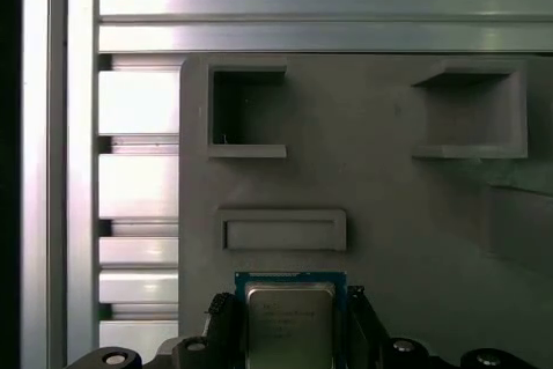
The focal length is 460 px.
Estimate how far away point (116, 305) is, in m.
0.22
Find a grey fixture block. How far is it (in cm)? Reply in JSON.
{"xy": [249, 229], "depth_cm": 20.3}
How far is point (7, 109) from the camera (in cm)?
107.4
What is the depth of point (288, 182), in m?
0.21
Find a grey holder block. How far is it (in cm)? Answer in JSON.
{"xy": [473, 97], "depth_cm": 20.6}
